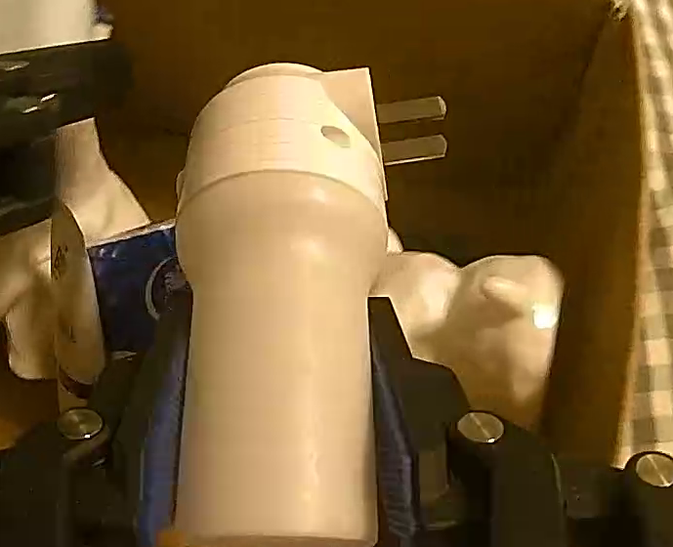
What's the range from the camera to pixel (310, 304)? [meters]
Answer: About 0.102 m.
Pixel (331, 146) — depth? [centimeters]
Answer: About 11.5 cm.
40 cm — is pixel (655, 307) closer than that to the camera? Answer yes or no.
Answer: Yes.
